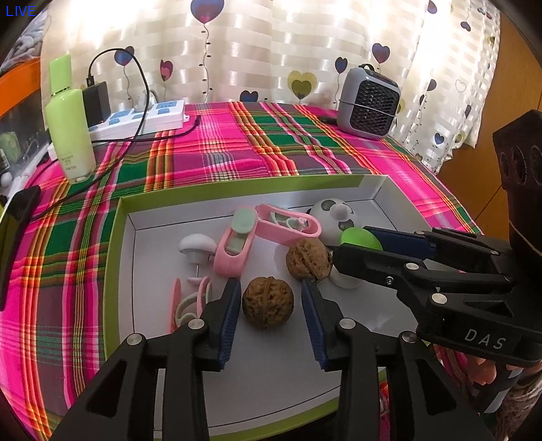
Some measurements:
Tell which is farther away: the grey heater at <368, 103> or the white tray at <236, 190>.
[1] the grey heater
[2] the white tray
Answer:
1
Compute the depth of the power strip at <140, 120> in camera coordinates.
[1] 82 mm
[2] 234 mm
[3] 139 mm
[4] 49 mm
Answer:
2
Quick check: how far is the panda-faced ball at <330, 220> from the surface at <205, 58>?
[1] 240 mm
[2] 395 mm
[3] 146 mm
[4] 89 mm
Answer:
2
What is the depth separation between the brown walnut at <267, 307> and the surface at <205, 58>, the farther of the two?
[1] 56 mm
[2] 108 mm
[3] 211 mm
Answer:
3
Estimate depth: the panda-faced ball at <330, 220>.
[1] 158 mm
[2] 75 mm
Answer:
1
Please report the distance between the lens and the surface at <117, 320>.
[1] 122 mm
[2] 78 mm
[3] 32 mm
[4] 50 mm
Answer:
2
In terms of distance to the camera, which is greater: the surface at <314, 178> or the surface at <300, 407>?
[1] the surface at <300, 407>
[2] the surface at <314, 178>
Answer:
2
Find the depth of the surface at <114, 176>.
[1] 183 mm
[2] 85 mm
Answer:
1
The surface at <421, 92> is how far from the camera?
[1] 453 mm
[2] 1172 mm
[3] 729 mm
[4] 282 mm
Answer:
1
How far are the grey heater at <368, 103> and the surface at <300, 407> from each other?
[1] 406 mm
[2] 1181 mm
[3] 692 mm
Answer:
1
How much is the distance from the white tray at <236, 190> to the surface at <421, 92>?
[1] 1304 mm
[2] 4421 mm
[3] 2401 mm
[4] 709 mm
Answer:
4
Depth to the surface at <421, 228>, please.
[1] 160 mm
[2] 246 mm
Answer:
1
